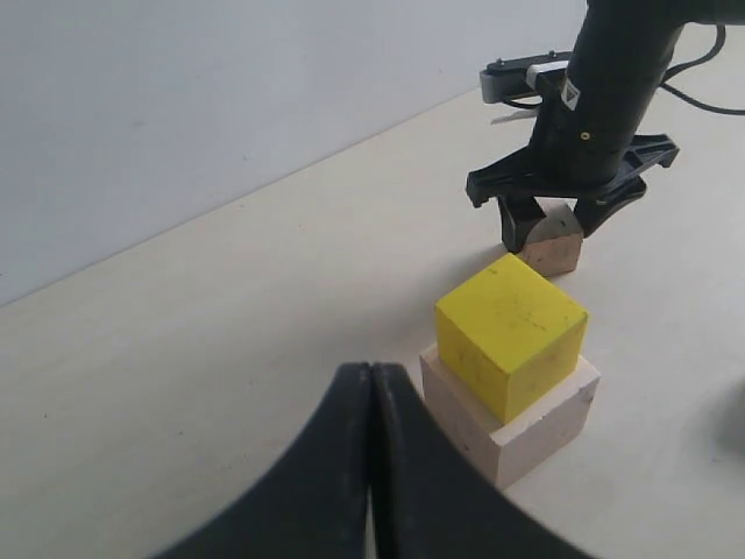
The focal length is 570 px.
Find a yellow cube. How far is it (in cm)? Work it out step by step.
Location: (510, 331)
Opposite edges: (465, 283), (558, 382)
Size in pixels = √((558 - 465)² + (382 - 283)²) = 136 px
Real size ≈ 8.1 cm
Distance from the camera = focal length × real size / size in pixels = 570 × 8.1 / 136 = 33.9 cm
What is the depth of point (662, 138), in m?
0.43
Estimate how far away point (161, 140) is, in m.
0.53
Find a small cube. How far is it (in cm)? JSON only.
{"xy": [503, 451], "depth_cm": 33.4}
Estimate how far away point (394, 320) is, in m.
0.49
